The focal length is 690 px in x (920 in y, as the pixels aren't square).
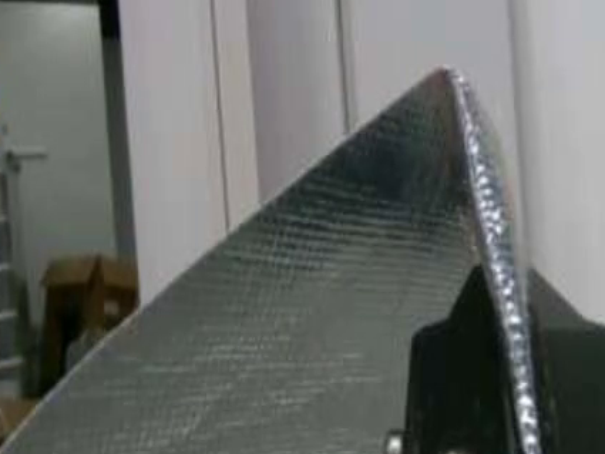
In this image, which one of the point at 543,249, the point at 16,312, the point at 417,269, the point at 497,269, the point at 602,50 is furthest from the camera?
the point at 16,312

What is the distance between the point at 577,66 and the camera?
135.9cm

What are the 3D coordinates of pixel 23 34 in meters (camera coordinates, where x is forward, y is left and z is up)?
(5.469, 1.916, 1.007)

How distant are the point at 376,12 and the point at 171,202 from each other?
1.645 ft

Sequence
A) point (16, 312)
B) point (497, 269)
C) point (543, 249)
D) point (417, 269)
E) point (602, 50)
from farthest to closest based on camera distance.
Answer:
point (16, 312), point (543, 249), point (602, 50), point (417, 269), point (497, 269)

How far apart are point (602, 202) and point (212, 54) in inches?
29.74

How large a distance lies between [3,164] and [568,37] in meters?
3.094

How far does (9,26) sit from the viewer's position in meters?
5.442

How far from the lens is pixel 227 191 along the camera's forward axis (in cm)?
119.6

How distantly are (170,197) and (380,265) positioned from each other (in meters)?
1.156

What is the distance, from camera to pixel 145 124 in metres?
1.372

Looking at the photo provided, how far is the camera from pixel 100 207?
5399 mm

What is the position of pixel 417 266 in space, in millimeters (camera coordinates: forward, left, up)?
(169, -29, -7)

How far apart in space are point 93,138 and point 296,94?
4309mm

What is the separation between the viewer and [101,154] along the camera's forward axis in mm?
5403

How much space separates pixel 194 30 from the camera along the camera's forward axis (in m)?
1.211

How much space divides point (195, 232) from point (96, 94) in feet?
15.009

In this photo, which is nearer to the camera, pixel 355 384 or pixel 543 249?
pixel 355 384

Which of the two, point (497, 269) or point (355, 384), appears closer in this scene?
point (497, 269)

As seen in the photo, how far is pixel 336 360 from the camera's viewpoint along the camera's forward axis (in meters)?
0.174

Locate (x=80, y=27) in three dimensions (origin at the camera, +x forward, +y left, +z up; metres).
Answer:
(5.628, 1.585, 1.092)

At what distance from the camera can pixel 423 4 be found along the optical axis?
147.9 cm
